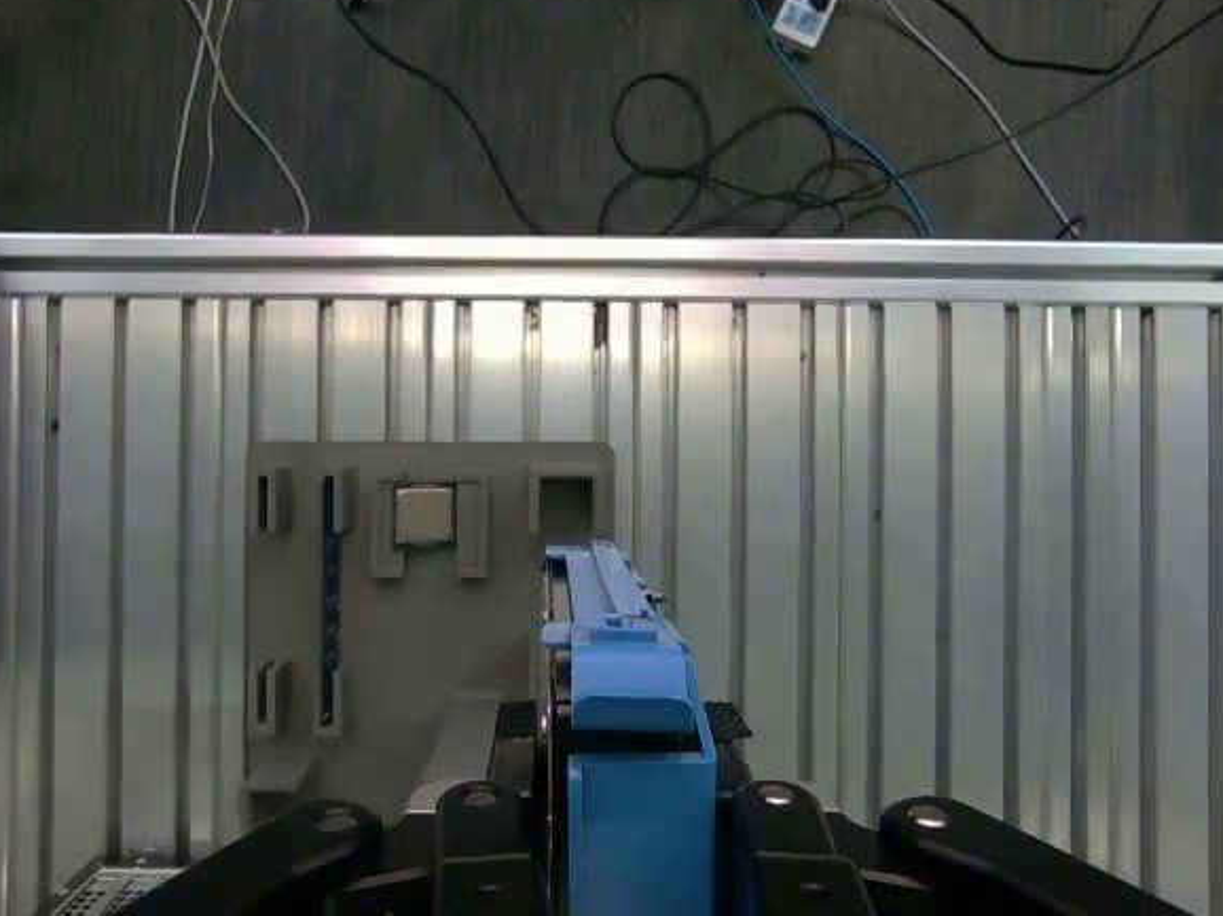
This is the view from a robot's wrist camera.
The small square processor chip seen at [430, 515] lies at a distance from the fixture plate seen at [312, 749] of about 15.1 centimeters.
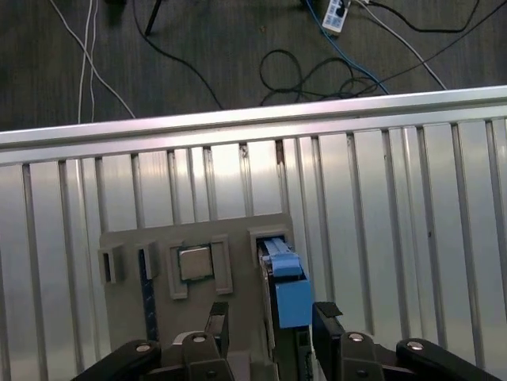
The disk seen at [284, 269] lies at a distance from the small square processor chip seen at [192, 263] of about 16.3 centimeters.
